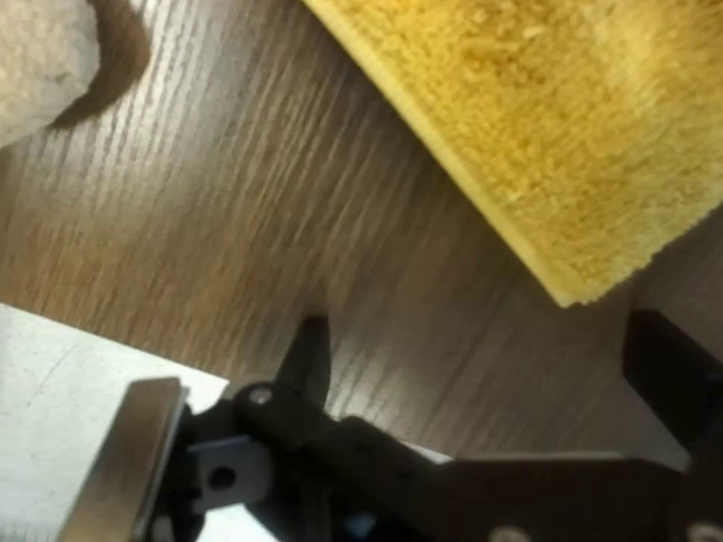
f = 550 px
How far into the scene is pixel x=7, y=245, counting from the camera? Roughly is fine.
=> 15 centimetres.
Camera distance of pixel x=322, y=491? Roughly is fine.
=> I'd say 9 centimetres.
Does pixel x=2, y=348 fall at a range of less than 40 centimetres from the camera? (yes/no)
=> no
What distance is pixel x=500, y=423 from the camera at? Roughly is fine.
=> Around 17 centimetres.
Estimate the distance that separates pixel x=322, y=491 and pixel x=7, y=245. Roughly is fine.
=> Around 11 centimetres.
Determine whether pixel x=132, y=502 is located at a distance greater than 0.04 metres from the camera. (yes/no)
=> yes
